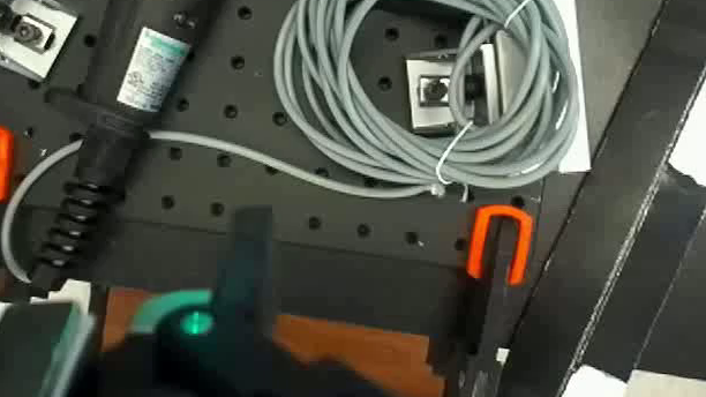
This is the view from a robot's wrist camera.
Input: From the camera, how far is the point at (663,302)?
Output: The depth is 45.6 cm.
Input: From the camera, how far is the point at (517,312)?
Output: The depth is 45.7 cm.
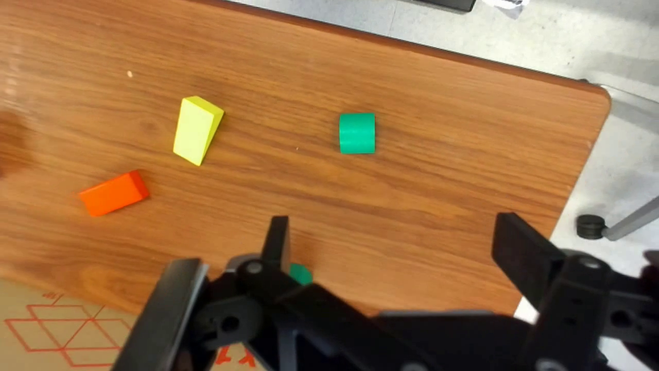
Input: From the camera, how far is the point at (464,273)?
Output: The depth is 36.3 cm.
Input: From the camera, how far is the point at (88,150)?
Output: The depth is 37.7 cm.
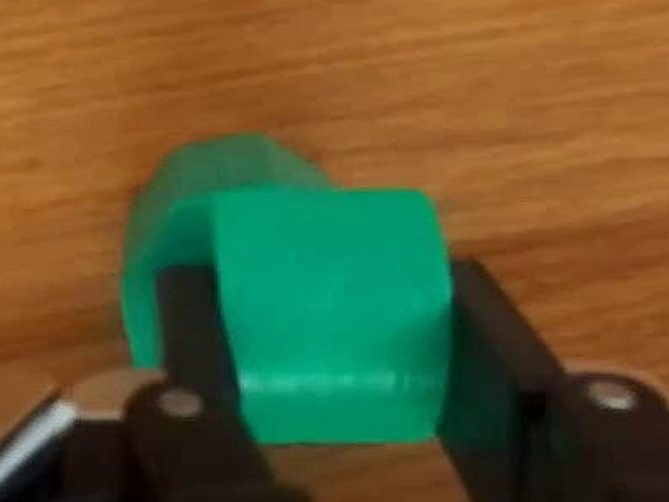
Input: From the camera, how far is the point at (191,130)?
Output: The depth is 21.6 cm.
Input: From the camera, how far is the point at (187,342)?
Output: The depth is 14.2 cm.
